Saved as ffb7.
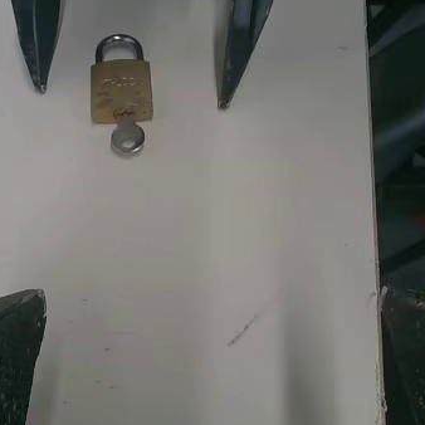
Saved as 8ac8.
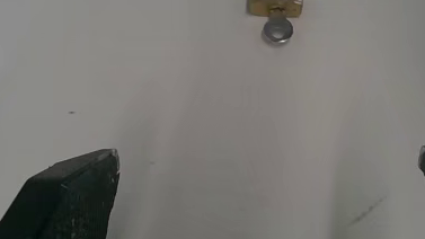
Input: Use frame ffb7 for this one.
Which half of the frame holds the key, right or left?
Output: Left.
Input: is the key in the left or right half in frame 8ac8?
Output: Right.
